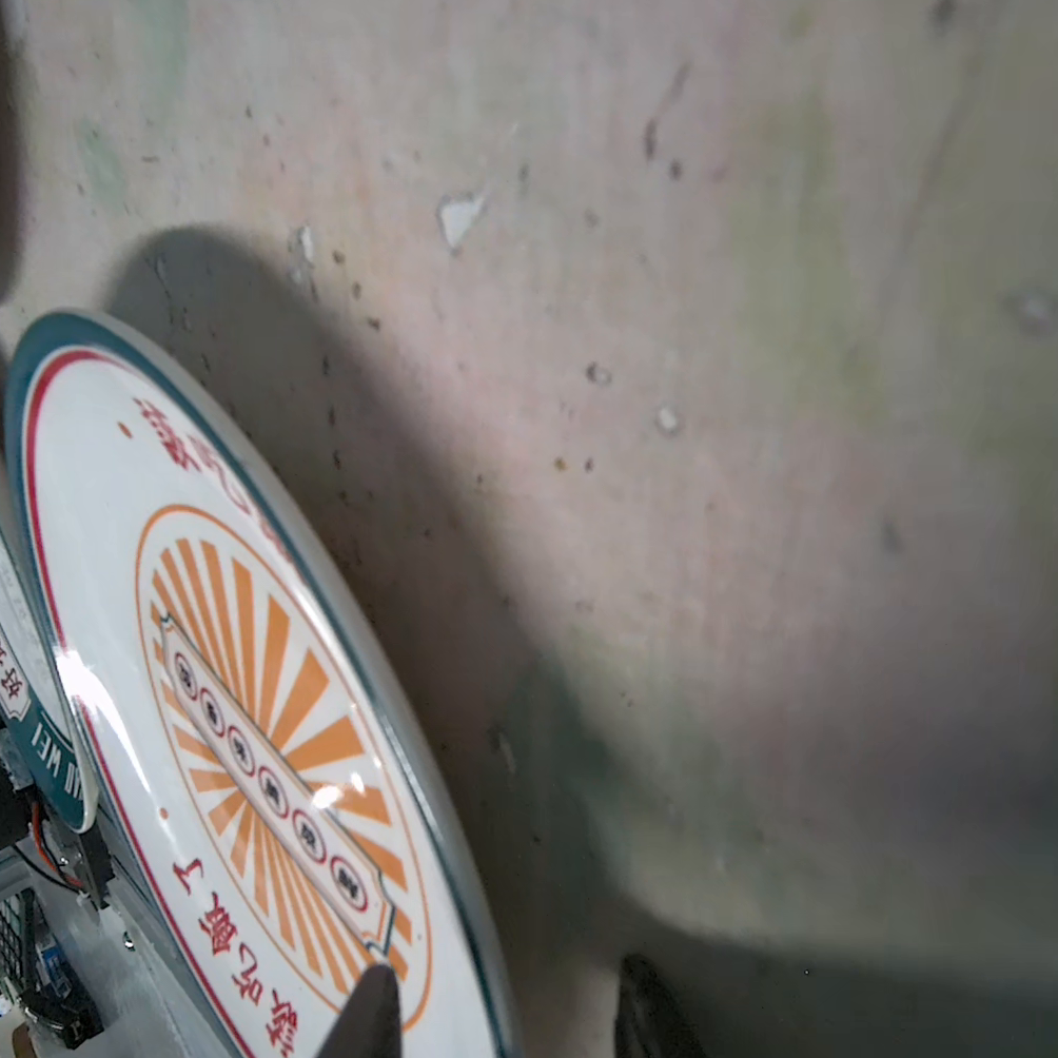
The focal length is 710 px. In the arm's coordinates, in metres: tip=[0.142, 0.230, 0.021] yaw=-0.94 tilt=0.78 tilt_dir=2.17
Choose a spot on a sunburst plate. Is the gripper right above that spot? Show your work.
Sunburst plate: at (278, 720)
Going straight down, the gripper lands at: (550, 929)
Gap right in the image ≈ -0.062 m
Gap up in the image ≈ 0.006 m
Image right, in the arm's axes = (cos(yaw), sin(yaw)) = (cos(-0.94), sin(-0.94)) = (0.590, -0.808)
Image up, in the arm's axes = (-sin(yaw), cos(yaw)) = (0.808, 0.590)
Move = gap right * image right + gap up * image up = -0.062 * (0.590, -0.808) + 0.006 * (0.808, 0.590) = (-0.032, 0.054) m
New position = tip + move = (0.142, 0.230) + (-0.032, 0.054) = (0.110, 0.284) m
Distance to move = sqrt((-0.032)^2 + 0.054^2) = 0.063 m
Lined up (within 0.02 m)? 0.063 >= 0.02, so no
